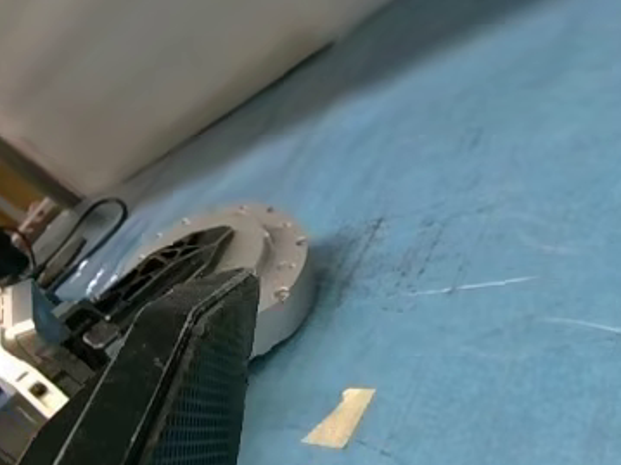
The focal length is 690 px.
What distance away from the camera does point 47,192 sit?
4.060 feet

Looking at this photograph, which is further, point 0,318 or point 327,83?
point 327,83

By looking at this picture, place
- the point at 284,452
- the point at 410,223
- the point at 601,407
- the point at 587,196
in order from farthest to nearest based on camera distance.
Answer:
the point at 410,223 > the point at 284,452 > the point at 587,196 > the point at 601,407

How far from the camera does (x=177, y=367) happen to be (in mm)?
76

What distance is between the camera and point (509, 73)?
358 mm

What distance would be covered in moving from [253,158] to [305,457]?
0.391 metres

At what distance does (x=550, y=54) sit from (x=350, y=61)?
28.3 centimetres

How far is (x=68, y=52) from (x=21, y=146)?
1.147 ft

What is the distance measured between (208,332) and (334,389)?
0.205 m

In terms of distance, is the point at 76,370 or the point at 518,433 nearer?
the point at 518,433

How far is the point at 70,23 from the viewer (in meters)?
0.882

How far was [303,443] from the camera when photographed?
0.271 metres

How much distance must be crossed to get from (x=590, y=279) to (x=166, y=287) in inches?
8.18

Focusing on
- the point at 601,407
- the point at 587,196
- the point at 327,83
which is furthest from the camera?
the point at 327,83

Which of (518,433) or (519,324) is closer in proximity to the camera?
(518,433)

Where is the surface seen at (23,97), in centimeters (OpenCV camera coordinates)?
(-43.4, -20.6, 108.9)

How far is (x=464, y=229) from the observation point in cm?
29.0

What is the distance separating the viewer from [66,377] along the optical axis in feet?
0.907

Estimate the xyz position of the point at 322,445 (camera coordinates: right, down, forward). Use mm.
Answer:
(5, 81, 261)

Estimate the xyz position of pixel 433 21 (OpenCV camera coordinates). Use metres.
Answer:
(0.093, -0.158, 0.503)

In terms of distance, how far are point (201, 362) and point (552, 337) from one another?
6.13 inches

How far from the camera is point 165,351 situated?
7.7 centimetres

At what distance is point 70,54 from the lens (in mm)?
937
